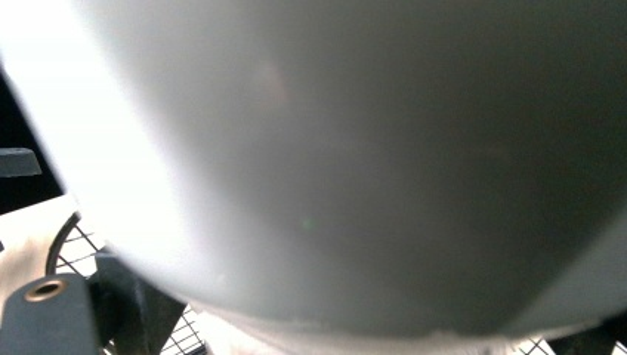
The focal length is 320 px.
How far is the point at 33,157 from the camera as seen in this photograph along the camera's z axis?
0.291m

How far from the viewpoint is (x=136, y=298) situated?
6.6 centimetres

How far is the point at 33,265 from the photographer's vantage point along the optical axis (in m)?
0.304

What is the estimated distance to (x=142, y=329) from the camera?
0.066 m

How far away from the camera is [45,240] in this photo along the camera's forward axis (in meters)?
0.329

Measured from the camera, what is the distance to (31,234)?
335 millimetres
